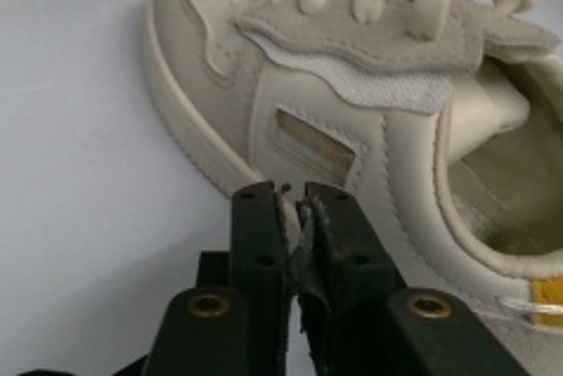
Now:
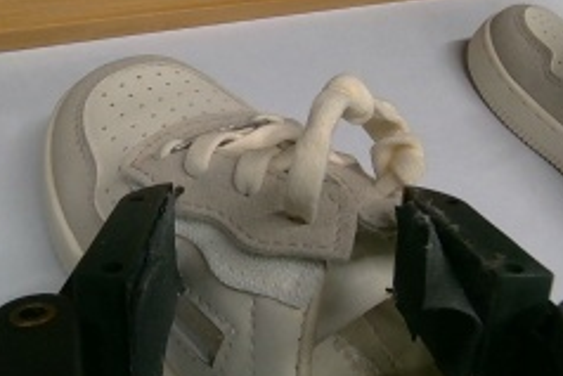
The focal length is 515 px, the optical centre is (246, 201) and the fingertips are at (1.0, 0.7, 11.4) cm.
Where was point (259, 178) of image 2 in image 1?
[378, 6]
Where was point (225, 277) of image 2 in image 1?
[354, 99]
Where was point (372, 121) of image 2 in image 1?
out of view
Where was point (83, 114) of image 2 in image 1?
out of view
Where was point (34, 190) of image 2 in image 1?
[137, 69]
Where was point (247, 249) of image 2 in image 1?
[373, 70]
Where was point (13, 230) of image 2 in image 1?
[121, 106]
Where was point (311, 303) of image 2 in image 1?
[443, 110]
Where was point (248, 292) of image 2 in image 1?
[379, 108]
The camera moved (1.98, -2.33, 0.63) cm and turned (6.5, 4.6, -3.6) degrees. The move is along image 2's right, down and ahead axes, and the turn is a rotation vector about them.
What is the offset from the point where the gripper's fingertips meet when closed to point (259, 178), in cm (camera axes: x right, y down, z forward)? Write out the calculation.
Match in image 1: (378, 6)
Lens distortion: small
With the camera's turn undone = (378, 6) rotated by (-6.5, -4.6, 3.6) degrees = (341, 80)
Parallax in y = 80 - 178 = -98 px
Pixels from centre = 80 - 201 = -121 px
Depth = (focal length × move down - pixels from centre × move ahead) / parallax = (515 × (-2.33) - (-121) × 0.63) / (-98) = (-1199.95 - (-76.23)) / (-98) = -1123.72 / (-98) = 11.5 cm
Right of the camera = (x - centre x) × depth / focal length = (259 - 246) × 11.5 / 515 = 0.3 cm
Down from the camera = (y - centre y) × depth / focal length = (178 - 201) × 11.5 / 515 = -0.5 cm
From the fingertips = (right, down, depth) - fingertips = (0.3, -0.5, 11.5) - (1.0, 0.7, 11.4) = (-0.7, -1.2, 0.1) cm
Between the fingers? maybe
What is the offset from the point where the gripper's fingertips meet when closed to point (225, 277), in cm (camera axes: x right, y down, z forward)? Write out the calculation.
Match in image 1: (354, 99)
Lens distortion: small
With the camera's turn undone = (354, 99) rotated by (-6.5, -4.6, 3.6) degrees = (314, 165)
Parallax in y = 165 - 277 = -112 px
Pixels from centre = 165 - 201 = -36 px
Depth = (focal length × move down - pixels from centre × move ahead) / parallax = (515 × (-2.33) - (-36) × 0.63) / (-112) = (-1199.95 - (-22.68)) / (-112) = -1177.27 / (-112) = 10.5 cm
Right of the camera = (x - centre x) × depth / focal length = (225 - 246) × 10.5 / 515 = -0.4 cm
Down from the camera = (y - centre y) × depth / focal length = (277 - 201) × 10.5 / 515 = 1.5 cm
From the fingertips = (right, down, depth) - fingertips = (-0.4, 1.5, 10.5) - (1.0, 0.7, 11.4) = (-1.4, 0.8, -0.9) cm
Between the fingers? yes
